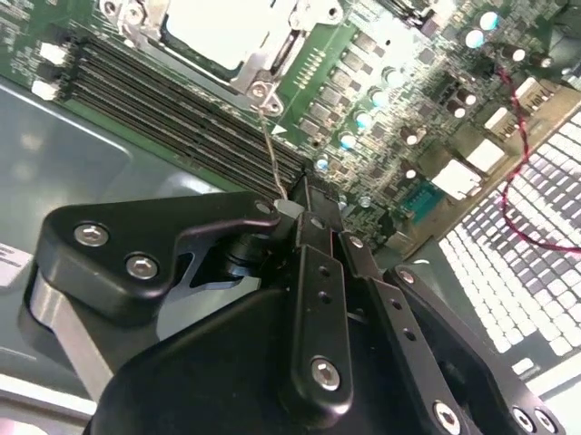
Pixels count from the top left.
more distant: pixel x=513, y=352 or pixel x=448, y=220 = Pixel x=448, y=220
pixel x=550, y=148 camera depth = 7 inches
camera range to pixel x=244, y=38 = 7 inches
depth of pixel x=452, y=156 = 8 inches
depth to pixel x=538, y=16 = 7 inches
